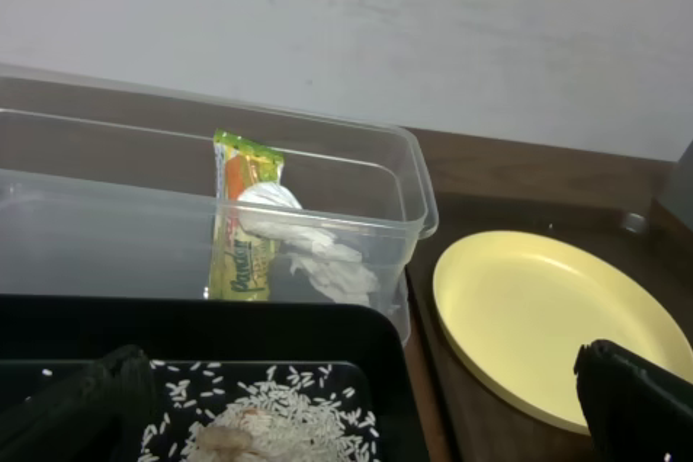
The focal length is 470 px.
Give the horizontal offset in the image from the fingertips to the snack wrapper.
(1) 8.1 centimetres left (2) 8.1 centimetres right
(1)
How far forward, along the gripper's axis, is the plate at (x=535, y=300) from the tips of the jaws?
(1) 8.1 centimetres (2) 4.9 centimetres (3) 22.6 centimetres (4) 13.6 centimetres
(3)
tcp to the snack wrapper along the approach axis, how far
(1) 24.9 centimetres (2) 54.0 centimetres
(1)
Is the gripper more to the left than the plate is?
(1) Yes (2) No
(1)
